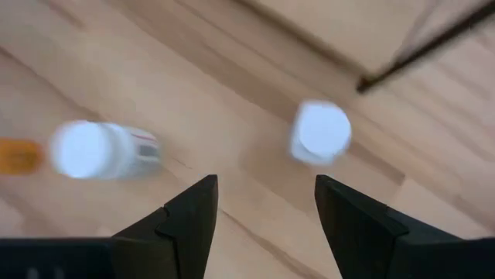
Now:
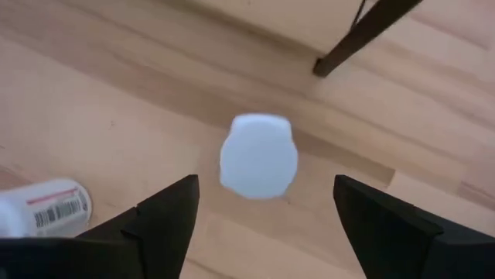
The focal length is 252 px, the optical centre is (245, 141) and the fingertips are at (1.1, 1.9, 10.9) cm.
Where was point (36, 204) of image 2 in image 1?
[138, 138]
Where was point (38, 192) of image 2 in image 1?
[136, 132]
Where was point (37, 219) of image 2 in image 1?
[140, 149]
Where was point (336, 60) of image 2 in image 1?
[378, 84]
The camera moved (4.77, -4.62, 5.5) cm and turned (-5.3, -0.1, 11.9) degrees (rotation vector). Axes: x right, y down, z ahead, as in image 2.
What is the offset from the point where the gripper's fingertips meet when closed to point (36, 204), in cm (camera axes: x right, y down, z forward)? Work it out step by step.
Same point in image 1: (138, 138)
Lens distortion: small
Corrected for the turn = (138, 138) rotated by (5.3, 0.1, -11.9) degrees = (138, 137)
Disparity in x = 138 - 36 = 102 px
Pixels from centre = 138 - 245 = -107 px
Depth = (focal length × move right - pixels from centre × move ahead) / disparity = (252 × 4.77 - (-107) × 5.5) / 102 = (1202.04 - (-588.5)) / 102 = 1790.54 / 102 = 17.6 cm
Right of the camera ≈ -14.8 cm
Down from the camera ≈ 4.4 cm
Offset = (right, down, depth) - fingertips = (-14.8, 4.4, 17.6) - (1.1, 1.9, 10.9) = (-15.9, 2.5, 6.7) cm
Is that point where the fingertips would close? no
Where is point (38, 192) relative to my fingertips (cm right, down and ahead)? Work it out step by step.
Same point in image 1: (136, 132)
Lens distortion: small
Corrected for the turn = (136, 132) rotated by (5.3, 0.1, -11.9) degrees = (134, 131)
Disparity in x = 134 - 38 = 96 px
Pixels from centre = 134 - 245 = -111 px
Depth = (focal length × move right - pixels from centre × move ahead) / disparity = (252 × 4.77 - (-111) × 5.5) / 96 = (1202.04 - (-610.5)) / 96 = 1812.54 / 96 = 18.9 cm
Right of the camera ≈ -15.7 cm
Down from the camera ≈ 3.9 cm
Offset = (right, down, depth) - fingertips = (-15.7, 3.9, 18.9) - (1.1, 1.9, 10.9) = (-16.8, 2.0, 8.0) cm
Is that point where the fingertips would close? no
